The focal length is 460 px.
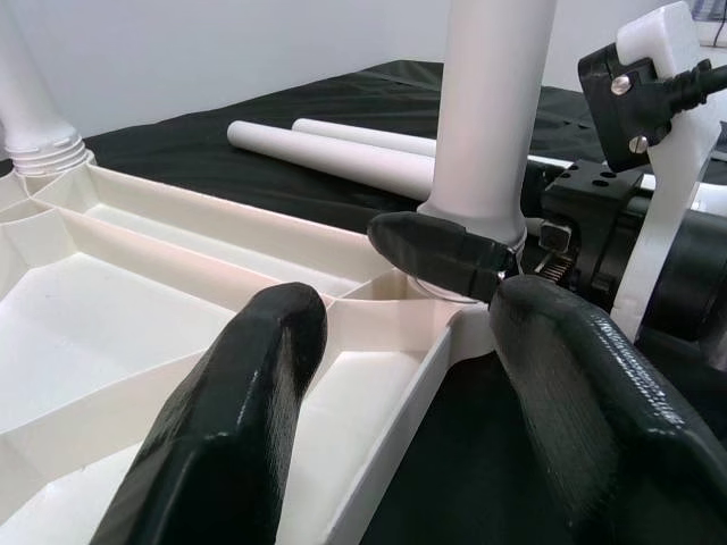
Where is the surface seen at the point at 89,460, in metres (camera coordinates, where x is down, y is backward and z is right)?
(0.068, -0.169, -0.101)

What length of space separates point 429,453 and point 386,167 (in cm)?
22.6

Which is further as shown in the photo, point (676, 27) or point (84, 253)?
point (84, 253)

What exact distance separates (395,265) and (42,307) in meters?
0.202

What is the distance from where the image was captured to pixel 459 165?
185 millimetres

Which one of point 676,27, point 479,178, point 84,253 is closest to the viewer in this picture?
point 676,27

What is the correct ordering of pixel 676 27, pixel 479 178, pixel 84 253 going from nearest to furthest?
1. pixel 676 27
2. pixel 479 178
3. pixel 84 253

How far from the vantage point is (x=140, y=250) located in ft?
0.862

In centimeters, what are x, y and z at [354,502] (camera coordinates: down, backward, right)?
(6.8, -13.7, -0.3)

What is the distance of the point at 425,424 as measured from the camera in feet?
0.625

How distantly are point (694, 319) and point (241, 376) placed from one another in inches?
5.81

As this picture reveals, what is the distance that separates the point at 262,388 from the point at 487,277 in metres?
0.116

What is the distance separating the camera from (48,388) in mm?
204

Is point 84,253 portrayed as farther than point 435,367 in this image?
Yes

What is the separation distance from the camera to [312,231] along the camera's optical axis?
25.1cm

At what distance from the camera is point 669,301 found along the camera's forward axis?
0.148 meters

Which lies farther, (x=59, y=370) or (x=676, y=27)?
(x=59, y=370)

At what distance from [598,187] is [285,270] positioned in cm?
16.7

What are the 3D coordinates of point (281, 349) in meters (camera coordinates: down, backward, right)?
(0.012, -0.072, -0.013)

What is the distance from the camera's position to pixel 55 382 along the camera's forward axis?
0.680 feet

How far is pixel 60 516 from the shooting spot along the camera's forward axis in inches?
6.09

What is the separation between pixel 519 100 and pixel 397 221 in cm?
6.4

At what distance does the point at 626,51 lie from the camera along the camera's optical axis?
0.435 ft
